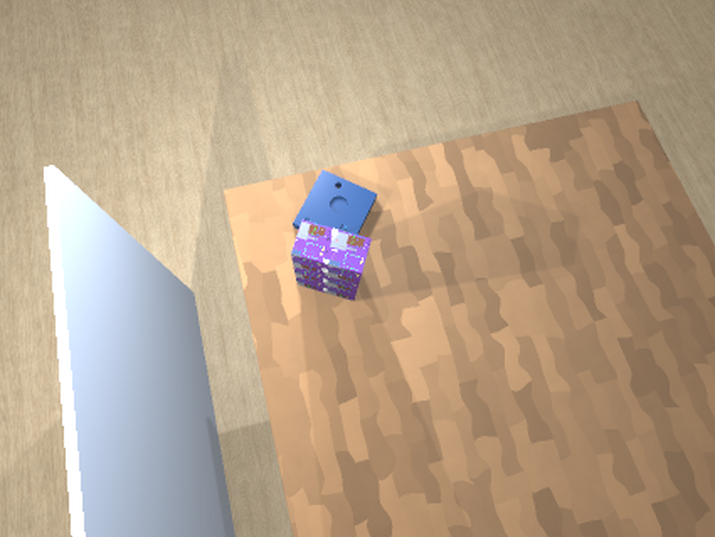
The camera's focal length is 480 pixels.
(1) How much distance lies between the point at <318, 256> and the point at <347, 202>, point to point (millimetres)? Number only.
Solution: 315
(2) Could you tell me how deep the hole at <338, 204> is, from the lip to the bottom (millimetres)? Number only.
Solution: 8
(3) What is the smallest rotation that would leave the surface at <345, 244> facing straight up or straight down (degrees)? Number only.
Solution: 0
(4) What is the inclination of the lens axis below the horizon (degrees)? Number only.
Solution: 73
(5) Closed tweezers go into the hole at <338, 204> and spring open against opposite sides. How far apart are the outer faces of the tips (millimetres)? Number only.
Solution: 46
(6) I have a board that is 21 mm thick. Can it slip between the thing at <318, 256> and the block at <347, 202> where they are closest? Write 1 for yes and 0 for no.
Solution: 1
